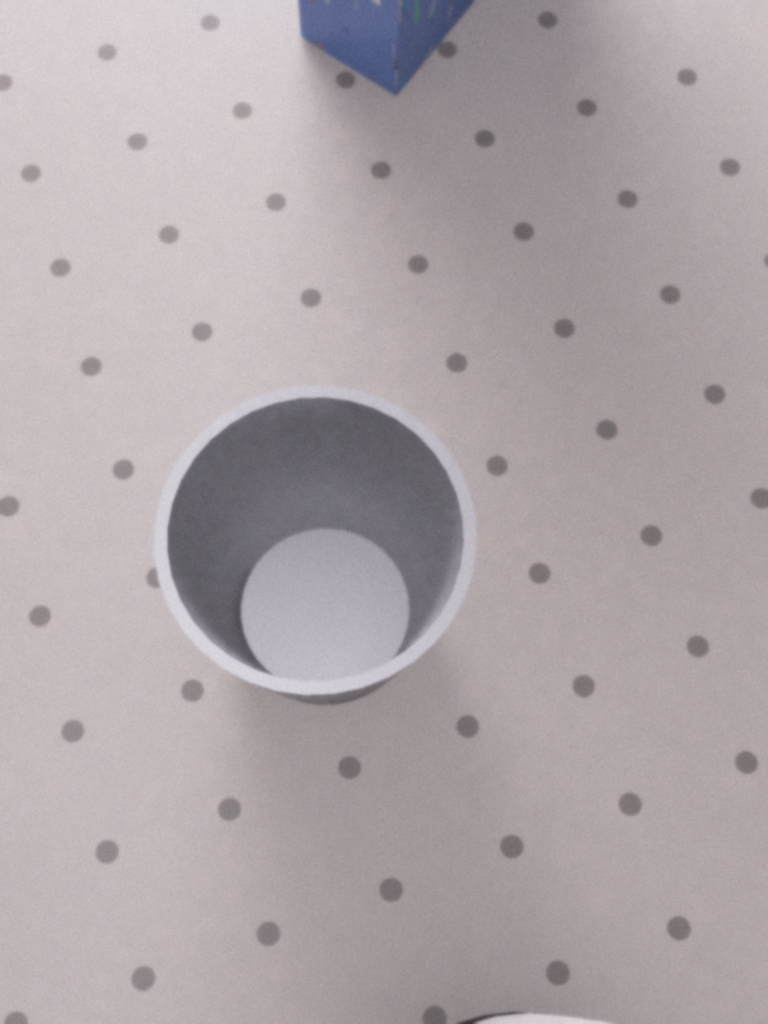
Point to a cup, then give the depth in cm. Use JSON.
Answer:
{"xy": [315, 542], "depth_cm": 42.3}

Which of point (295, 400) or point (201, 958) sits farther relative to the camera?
point (201, 958)

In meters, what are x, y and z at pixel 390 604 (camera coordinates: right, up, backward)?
(0.002, -0.026, -0.417)

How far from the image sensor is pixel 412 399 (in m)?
0.441

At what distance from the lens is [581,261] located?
45.5 cm

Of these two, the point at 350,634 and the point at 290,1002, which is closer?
the point at 290,1002

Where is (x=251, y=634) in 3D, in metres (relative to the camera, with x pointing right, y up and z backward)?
(-0.037, -0.034, -0.415)

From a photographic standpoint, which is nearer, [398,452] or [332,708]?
[398,452]

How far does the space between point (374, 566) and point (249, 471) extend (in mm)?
57

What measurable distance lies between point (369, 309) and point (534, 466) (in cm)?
6.9

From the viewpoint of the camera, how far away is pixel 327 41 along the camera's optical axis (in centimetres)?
46.9

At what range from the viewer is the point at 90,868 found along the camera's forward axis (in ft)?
1.309

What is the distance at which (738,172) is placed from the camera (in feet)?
1.523

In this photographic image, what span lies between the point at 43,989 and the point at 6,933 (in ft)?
0.058

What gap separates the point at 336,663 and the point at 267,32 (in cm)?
20.8

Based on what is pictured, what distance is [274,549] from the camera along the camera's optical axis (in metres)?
0.422

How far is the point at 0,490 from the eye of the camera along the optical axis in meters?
0.431

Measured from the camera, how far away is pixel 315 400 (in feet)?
1.184
